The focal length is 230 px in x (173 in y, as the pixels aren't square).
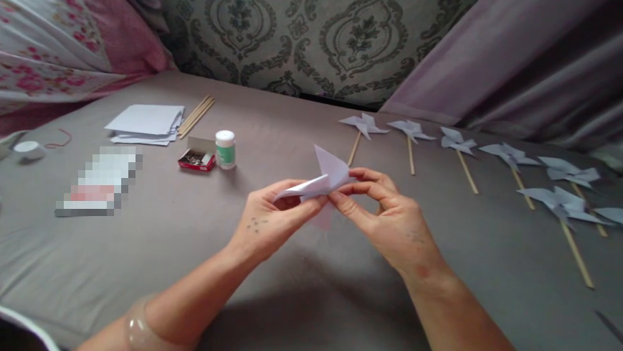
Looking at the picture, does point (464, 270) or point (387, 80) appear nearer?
point (464, 270)

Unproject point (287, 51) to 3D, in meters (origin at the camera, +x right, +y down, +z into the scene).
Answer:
(-0.071, -0.498, 0.628)

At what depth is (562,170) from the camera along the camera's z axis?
622 millimetres

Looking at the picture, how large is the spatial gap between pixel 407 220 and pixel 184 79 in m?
0.745

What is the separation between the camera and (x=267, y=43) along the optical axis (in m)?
0.609

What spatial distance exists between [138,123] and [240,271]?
405mm

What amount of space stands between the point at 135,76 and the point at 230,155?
510mm

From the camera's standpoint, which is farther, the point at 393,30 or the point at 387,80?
the point at 387,80

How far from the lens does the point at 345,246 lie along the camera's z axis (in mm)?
357

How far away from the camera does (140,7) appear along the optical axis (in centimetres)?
42.8

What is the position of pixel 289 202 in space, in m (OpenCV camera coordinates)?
(-0.028, 0.041, 0.277)

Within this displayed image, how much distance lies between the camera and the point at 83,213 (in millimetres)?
278

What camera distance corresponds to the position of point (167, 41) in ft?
2.116

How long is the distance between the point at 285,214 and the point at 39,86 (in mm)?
595

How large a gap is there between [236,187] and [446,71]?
0.581 meters

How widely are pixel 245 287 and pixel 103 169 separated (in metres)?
0.307

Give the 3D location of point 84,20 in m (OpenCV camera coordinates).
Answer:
(-0.457, -0.415, 0.345)

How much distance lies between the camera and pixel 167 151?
0.397 m

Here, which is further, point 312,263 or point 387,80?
point 387,80

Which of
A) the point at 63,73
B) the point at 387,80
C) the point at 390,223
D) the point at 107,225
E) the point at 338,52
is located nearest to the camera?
the point at 390,223

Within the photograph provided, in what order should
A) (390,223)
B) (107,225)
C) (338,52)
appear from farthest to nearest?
(338,52)
(107,225)
(390,223)

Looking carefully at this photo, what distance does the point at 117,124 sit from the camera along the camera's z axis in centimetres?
37.1

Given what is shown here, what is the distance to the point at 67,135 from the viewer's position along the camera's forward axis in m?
0.359
